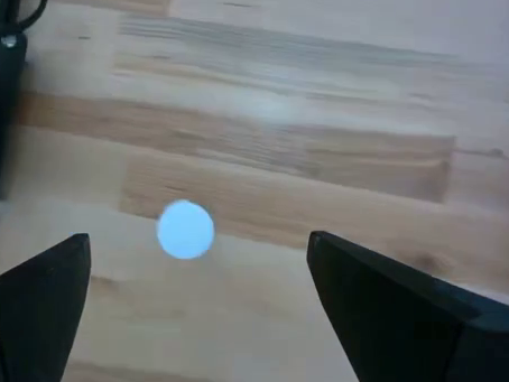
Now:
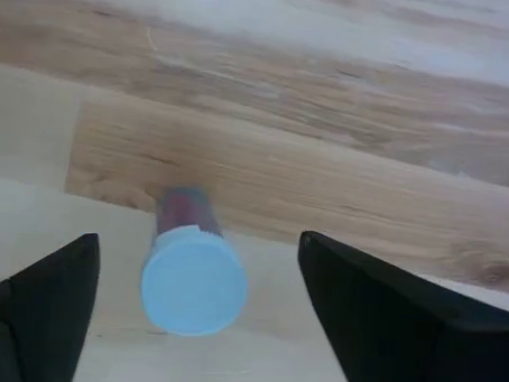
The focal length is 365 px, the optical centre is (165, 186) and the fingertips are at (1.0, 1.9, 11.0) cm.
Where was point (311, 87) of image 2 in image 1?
[268, 141]
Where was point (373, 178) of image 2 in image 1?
[317, 196]
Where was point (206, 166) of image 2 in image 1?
[207, 192]
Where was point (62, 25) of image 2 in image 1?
[119, 114]
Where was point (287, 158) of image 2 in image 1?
[257, 185]
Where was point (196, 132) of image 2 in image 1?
[199, 171]
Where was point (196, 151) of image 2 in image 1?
[200, 183]
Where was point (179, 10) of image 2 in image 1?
[186, 103]
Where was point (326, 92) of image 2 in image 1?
[279, 143]
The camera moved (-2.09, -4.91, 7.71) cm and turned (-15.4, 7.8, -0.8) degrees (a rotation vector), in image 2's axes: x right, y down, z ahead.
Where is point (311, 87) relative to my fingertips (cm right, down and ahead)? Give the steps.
Match in image 1: (268, 141)
Lens distortion: small
With the camera's turn undone = (268, 141) rotated by (15.4, -7.8, 0.8) degrees = (222, 39)
Parallax in x = 222 − 311 = -89 px
Pixels from centre = 222 − 165 = 57 px
Depth = (focal length × move right − pixels from centre × move ahead) ÷ parallax = (365 × (-2.09) − 57 × 7.71) ÷ (-89) = (-762.85 − 439.47) ÷ (-89) = -1202.32 ÷ (-89) = 13.5 cm
Right of the camera = (x − centre x) × depth ÷ focal length = (311 − 165) × 13.5 ÷ 365 = 5.4 cm
Down from the camera = (y − centre y) × depth ÷ focal length = (87 − 186) × 13.5 ÷ 365 = -3.7 cm
From the fingertips = (right, down, depth) − fingertips = (5.4, -3.7, 13.5) − (1.0, 1.9, 11.0) = (4.4, -5.6, 2.5) cm
Would closing now pinch that exact spot? no
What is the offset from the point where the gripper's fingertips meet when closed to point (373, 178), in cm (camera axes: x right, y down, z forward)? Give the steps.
Match in image 1: (317, 196)
Lens distortion: small
With the camera's turn undone = (317, 196) rotated by (15.4, -7.8, 0.8) degrees = (265, 100)
Parallax in x = 265 − 373 = -108 px
Pixels from centre = 265 − 165 = 100 px
Depth = (focal length × move right − pixels from centre × move ahead) ÷ parallax = (365 × (-2.09) − 100 × 7.71) ÷ (-108) = (-762.85 − 771) ÷ (-108) = -1533.85 ÷ (-108) = 14.2 cm
Right of the camera = (x − centre x) × depth ÷ focal length = (373 − 165) × 14.2 ÷ 365 = 8.1 cm
Down from the camera = (y − centre y) × depth ÷ focal length = (178 − 186) × 14.2 ÷ 365 = -0.3 cm
From the fingertips = (right, down, depth) − fingertips = (8.1, -0.3, 14.2) − (1.0, 1.9, 11.0) = (7.1, -2.2, 3.2) cm
Would closing now pinch that exact spot? no
